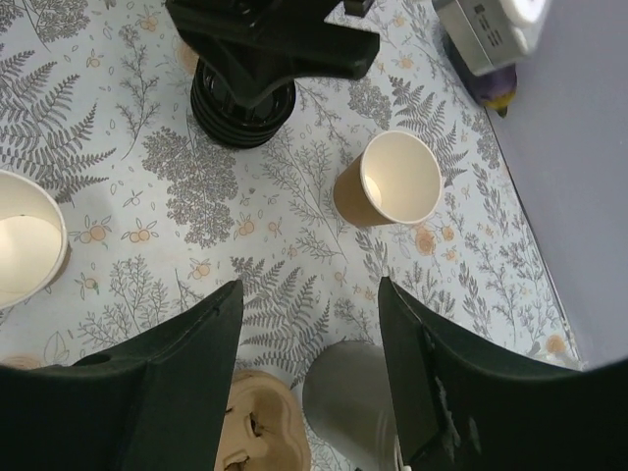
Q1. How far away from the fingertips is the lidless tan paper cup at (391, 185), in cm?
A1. Estimated at 29.8 cm.

